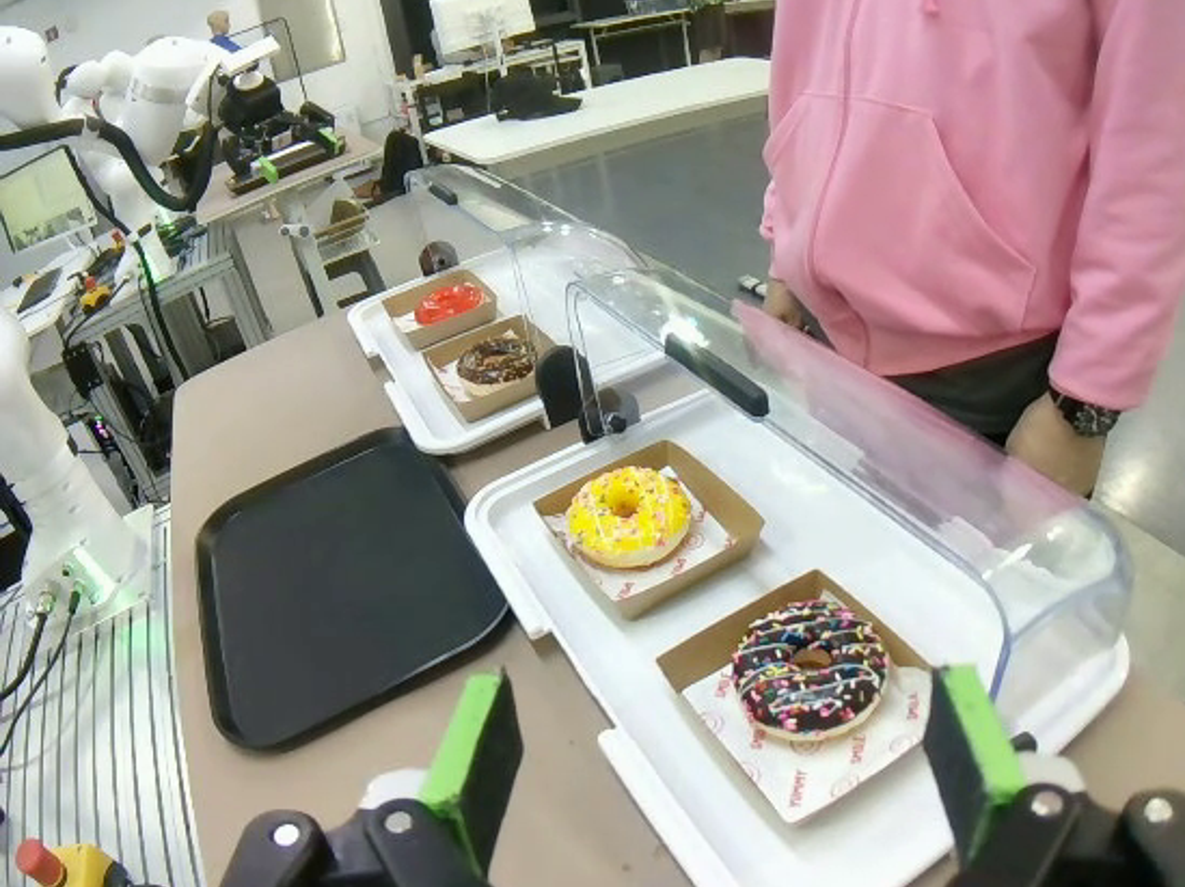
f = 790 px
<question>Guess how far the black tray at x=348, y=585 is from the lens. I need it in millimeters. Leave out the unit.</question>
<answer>651</answer>
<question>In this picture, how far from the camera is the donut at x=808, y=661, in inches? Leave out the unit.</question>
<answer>17.6</answer>
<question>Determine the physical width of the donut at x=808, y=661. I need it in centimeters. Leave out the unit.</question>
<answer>8.9</answer>
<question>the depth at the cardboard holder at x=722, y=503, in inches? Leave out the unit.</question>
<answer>23.3</answer>
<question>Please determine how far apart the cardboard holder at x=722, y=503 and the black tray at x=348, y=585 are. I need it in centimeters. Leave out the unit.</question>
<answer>34.0</answer>
